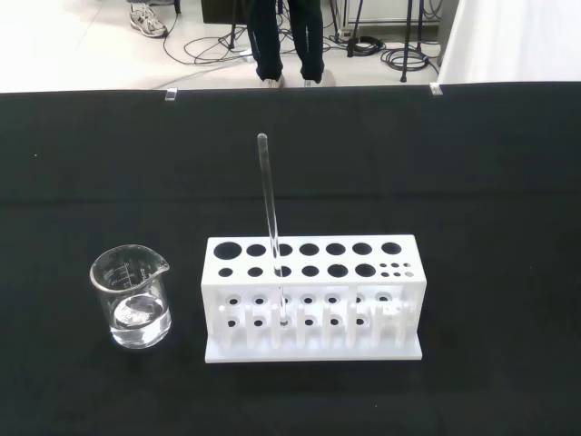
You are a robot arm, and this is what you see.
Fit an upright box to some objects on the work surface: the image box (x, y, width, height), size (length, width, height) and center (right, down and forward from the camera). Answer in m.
white test tube rack: [202, 235, 225, 127]; [0.224, 0.099, 0.091]; [0.024, 0.088, 0.596] m
glass beaker: [90, 244, 82, 105]; [0.070, 0.065, 0.097]; [-0.164, 0.088, 0.593] m

